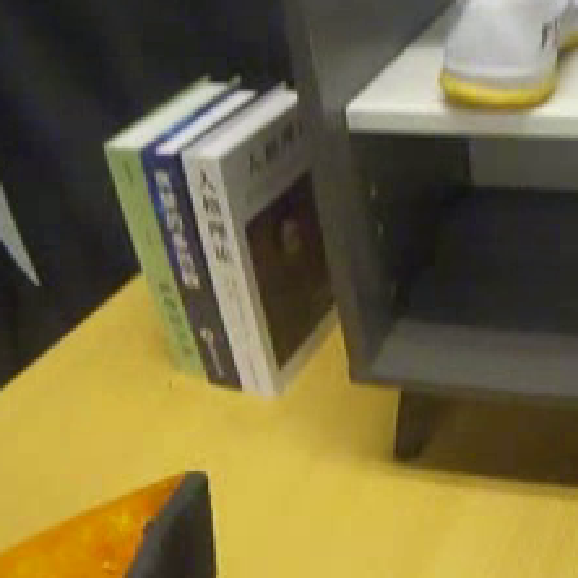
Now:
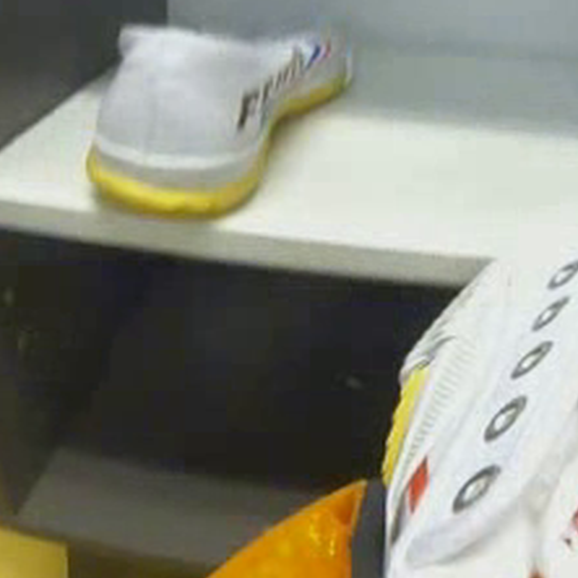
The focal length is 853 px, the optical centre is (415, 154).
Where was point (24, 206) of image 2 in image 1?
[396, 115]
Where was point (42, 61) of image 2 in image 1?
[384, 27]
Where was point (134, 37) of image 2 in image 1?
out of view
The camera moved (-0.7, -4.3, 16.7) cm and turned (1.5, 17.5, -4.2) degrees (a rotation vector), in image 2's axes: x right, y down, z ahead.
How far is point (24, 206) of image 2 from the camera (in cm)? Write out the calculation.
Same point in image 1: (396, 115)
Lens distortion: too large to triangulate
Depth ≈ 30.9 cm
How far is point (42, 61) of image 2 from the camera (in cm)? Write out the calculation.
Same point in image 1: (384, 27)
Lens distortion: too large to triangulate
Depth ≈ 37.8 cm
